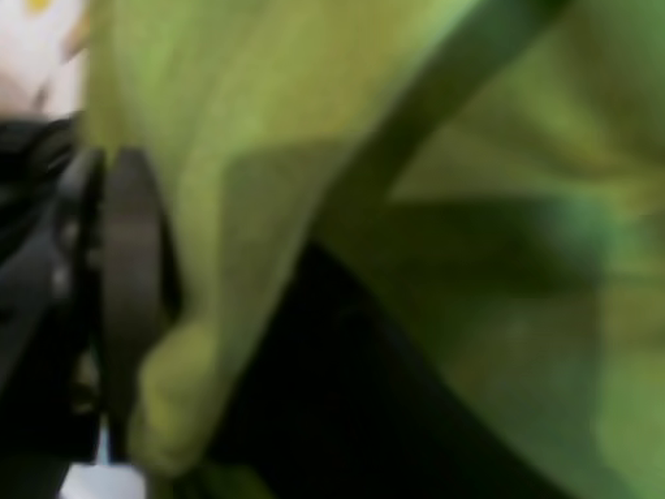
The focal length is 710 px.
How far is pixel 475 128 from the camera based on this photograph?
0.163 m

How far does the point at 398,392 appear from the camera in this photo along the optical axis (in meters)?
0.078

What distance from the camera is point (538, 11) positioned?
0.509ft

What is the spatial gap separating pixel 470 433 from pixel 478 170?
0.097 m

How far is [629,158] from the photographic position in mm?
161

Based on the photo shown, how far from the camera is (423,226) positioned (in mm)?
164

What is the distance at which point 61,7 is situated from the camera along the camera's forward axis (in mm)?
217

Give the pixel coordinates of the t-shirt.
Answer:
(512, 189)

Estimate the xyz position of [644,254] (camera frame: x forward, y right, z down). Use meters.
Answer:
(0.164, 0.062, 0.001)

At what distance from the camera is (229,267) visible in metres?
0.097

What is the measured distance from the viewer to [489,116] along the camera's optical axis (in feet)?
0.532

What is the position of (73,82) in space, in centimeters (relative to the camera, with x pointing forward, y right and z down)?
(22.0, -8.3, -5.4)

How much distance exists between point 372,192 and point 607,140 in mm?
47
